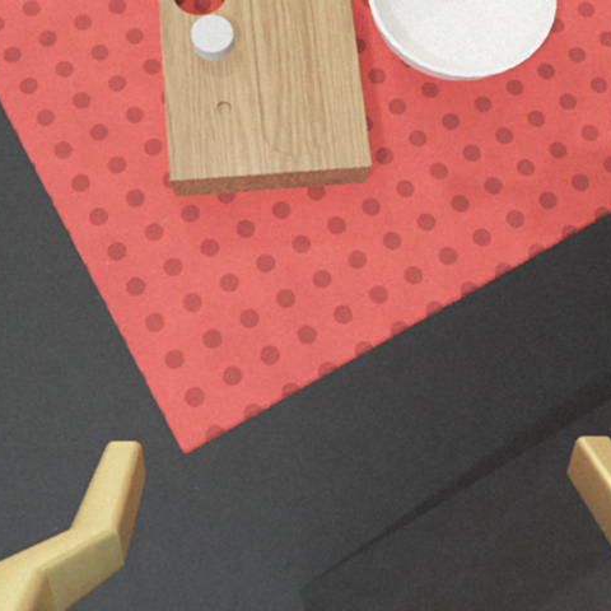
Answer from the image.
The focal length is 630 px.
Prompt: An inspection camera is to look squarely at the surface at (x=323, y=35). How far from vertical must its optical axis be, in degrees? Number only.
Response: 0

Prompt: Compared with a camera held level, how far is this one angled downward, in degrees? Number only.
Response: 77

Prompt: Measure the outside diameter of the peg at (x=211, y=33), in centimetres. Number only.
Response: 3.1

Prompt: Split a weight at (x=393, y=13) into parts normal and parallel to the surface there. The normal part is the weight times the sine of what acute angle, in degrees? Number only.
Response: 55

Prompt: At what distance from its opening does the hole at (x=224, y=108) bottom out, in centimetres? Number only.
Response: 0.3

